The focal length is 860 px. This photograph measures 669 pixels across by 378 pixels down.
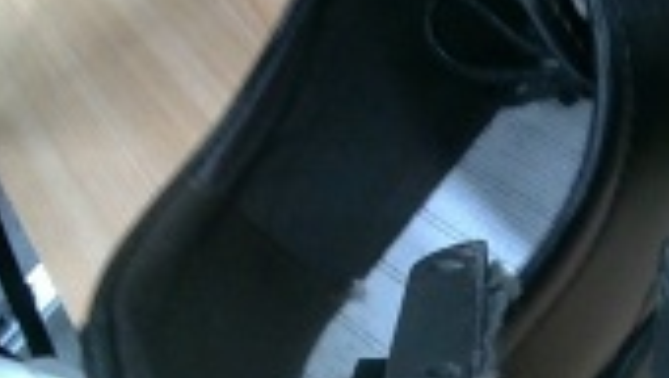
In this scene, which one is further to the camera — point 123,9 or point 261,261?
point 123,9

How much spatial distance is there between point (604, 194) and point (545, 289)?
0.020 meters

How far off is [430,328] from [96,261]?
24.8cm

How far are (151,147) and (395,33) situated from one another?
0.153 m

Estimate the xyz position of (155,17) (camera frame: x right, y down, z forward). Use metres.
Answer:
(-0.066, -0.065, 0.358)

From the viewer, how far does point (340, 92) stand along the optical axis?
0.632 feet

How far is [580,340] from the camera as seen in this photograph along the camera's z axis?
0.432 feet

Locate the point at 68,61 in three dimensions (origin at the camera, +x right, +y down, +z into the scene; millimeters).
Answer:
(-104, -51, 379)

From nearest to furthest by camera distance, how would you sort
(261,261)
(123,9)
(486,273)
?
(486,273) → (261,261) → (123,9)

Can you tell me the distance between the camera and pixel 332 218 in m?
0.205

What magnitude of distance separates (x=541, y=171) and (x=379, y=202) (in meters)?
0.041

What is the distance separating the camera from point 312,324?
208 millimetres

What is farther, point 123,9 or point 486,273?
point 123,9

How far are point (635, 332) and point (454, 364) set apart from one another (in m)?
0.089

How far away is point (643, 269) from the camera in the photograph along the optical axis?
0.439 feet

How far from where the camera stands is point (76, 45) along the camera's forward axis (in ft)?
1.249

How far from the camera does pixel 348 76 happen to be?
19.2 centimetres

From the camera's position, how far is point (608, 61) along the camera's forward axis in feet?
0.398

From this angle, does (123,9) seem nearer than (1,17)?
Yes

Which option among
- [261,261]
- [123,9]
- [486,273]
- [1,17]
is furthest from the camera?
[1,17]

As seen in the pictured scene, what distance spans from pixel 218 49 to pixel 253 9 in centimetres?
1.9

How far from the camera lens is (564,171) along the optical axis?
0.207 m

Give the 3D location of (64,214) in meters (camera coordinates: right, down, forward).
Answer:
(-0.095, 0.010, 0.336)
